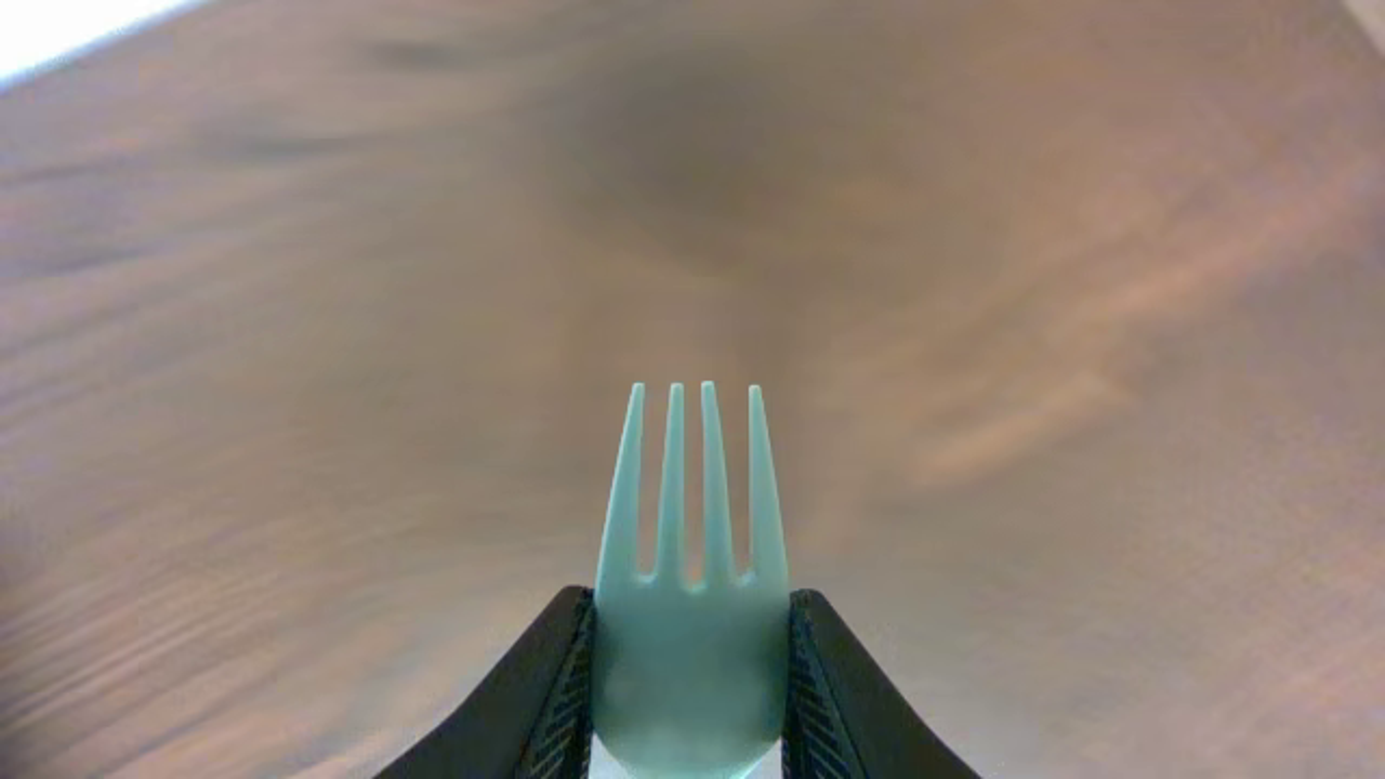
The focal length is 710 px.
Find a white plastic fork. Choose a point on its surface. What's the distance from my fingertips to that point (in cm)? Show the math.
Where the fingertips would meet: at (684, 644), depth ~ 9.5 cm
White plastic fork: at (689, 656), depth ~ 9.2 cm
Ahead = object depth - fingertip depth = 9.2 - 9.5 = -0.3 cm
Right of the fingertips ~ 0.1 cm
Down from the fingertips ~ 0.0 cm
Straight-line distance = sqrt(ahead**2 + right**2 + down**2) = sqrt((-0.3)**2 + 0.1**2 + 0.0**2) = 0.3 cm
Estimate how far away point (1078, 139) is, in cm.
29.5
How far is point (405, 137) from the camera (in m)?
0.307
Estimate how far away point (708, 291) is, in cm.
29.2
